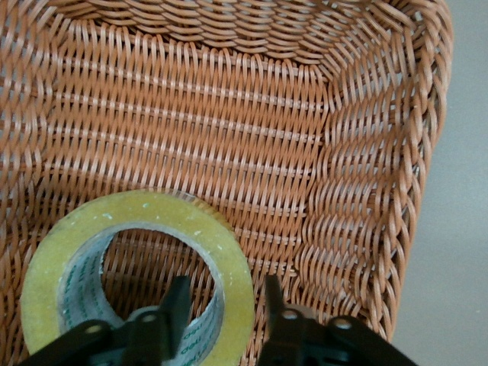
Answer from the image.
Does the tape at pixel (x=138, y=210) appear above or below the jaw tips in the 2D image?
above
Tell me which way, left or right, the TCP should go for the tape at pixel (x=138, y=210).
left
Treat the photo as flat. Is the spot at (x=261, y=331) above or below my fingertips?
below
